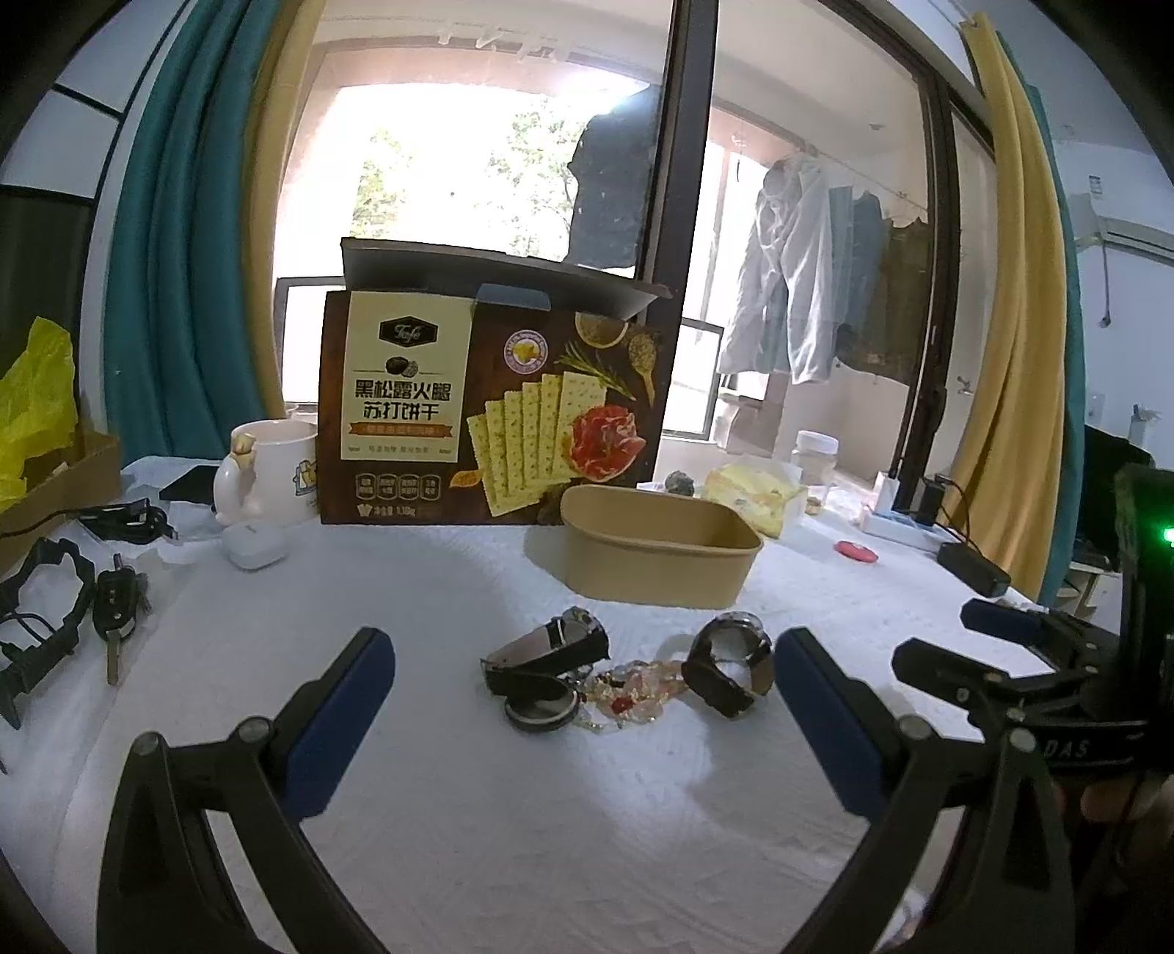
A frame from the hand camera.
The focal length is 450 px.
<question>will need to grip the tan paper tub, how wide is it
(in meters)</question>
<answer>0.143m</answer>
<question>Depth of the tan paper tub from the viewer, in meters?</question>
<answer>0.313m</answer>
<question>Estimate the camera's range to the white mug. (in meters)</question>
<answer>0.327m</answer>
